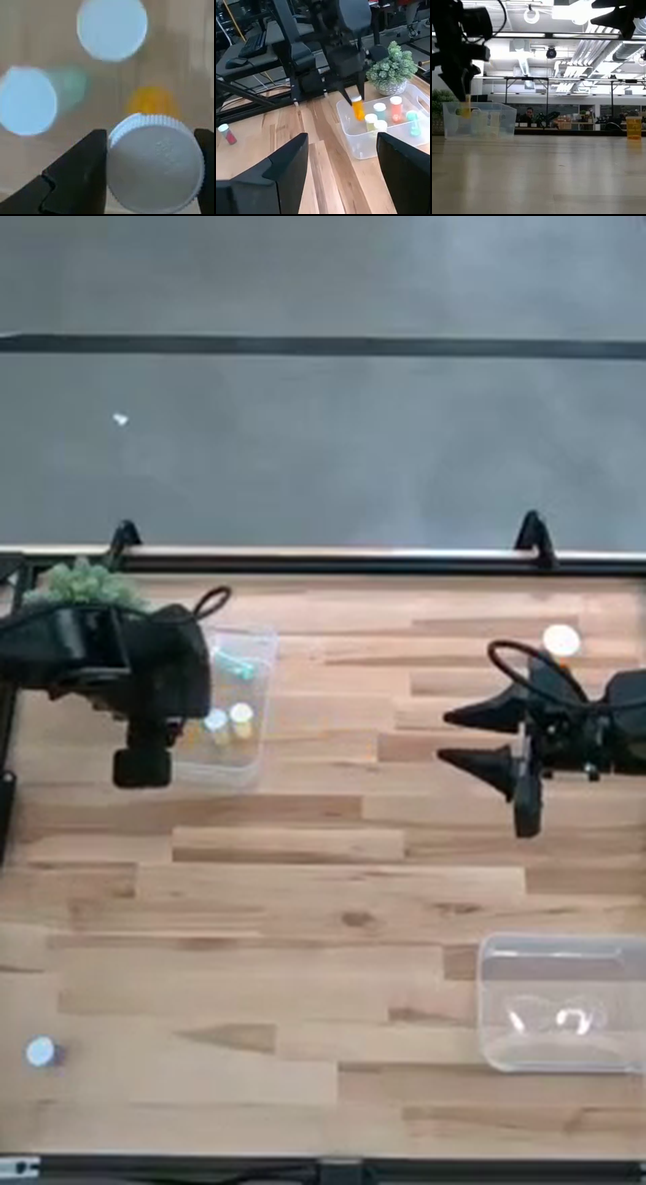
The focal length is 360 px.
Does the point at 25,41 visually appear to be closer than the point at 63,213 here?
No

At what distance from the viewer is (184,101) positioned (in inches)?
7.72

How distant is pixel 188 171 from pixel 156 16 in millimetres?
120

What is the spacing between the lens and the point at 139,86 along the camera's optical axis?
0.199m

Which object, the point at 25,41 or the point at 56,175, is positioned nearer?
the point at 56,175

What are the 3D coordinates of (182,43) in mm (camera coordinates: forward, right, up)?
(192, 41, 34)

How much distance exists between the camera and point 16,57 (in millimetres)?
208

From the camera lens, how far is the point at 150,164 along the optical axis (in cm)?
9.3

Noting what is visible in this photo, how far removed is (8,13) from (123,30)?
0.319 feet

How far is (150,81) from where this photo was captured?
0.198m

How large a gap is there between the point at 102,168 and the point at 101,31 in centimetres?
6.5

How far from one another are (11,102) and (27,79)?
0.038 feet

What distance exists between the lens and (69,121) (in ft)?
0.684

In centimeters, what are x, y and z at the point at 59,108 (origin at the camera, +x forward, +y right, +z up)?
(14.6, -1.9, 0.0)

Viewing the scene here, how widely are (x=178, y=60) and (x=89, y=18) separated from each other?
0.242ft

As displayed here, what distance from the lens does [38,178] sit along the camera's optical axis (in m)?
0.074

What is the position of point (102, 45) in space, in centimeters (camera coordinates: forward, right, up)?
(13.8, -0.2, 2.4)

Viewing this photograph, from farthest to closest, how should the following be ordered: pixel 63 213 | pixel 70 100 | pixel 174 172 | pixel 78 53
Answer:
1. pixel 78 53
2. pixel 70 100
3. pixel 174 172
4. pixel 63 213

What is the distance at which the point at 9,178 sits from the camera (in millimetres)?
220

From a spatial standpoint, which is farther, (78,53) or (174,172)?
(78,53)

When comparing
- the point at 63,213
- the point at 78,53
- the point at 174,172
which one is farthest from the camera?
the point at 78,53

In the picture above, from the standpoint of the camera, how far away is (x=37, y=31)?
0.204 meters
